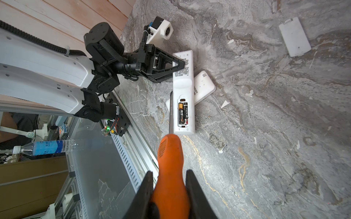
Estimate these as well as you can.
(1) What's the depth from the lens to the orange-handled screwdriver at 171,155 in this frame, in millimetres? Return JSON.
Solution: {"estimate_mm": 91}
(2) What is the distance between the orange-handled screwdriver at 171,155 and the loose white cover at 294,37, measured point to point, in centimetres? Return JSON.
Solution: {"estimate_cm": 27.9}
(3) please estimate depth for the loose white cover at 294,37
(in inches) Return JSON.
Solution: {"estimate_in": 8.1}
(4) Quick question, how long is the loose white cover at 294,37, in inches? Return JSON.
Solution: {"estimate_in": 2.5}
